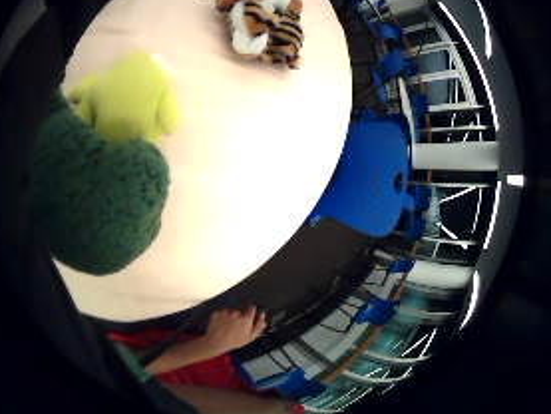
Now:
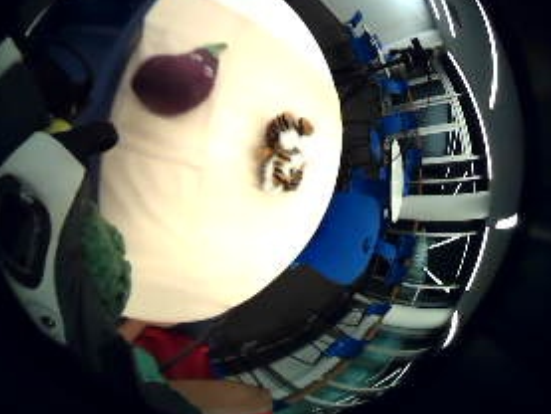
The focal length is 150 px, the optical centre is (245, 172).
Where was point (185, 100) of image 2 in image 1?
out of view
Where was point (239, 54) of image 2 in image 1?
out of view
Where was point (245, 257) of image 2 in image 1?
[226, 188]
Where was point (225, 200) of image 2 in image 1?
[168, 75]
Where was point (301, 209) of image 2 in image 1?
[314, 110]
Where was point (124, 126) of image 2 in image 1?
out of view
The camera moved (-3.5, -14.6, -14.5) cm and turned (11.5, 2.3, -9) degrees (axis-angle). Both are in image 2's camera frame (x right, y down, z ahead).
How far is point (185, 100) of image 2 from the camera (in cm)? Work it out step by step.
Same point in image 1: out of view, so can't triangulate
Depth: about 19.1 cm
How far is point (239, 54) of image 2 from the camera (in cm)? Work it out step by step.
Same point in image 1: out of view, so can't triangulate
Depth: about 29.9 cm
